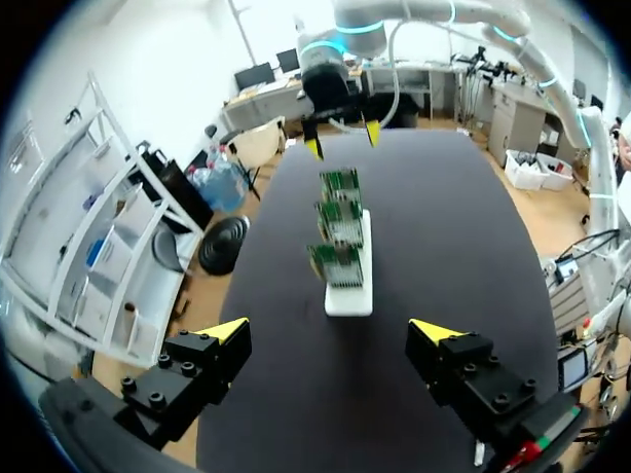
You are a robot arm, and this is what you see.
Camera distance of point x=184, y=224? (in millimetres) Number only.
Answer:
1552
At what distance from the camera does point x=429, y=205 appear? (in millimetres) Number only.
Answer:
436
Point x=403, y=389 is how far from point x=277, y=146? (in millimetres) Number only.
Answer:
1659
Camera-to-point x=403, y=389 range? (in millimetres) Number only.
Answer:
241
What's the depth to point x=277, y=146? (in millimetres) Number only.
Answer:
1556
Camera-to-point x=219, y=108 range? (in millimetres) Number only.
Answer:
2343
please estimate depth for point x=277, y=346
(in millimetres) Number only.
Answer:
337
